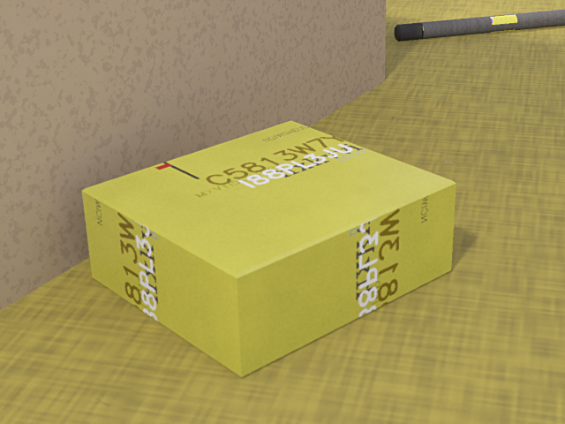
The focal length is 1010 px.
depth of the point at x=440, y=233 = 29.4 centimetres
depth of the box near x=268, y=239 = 26.0 centimetres
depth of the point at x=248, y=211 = 27.6 centimetres
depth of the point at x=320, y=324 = 27.0 centimetres
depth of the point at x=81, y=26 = 29.3 centimetres
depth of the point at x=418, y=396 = 24.8 centimetres
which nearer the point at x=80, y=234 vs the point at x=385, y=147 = the point at x=80, y=234
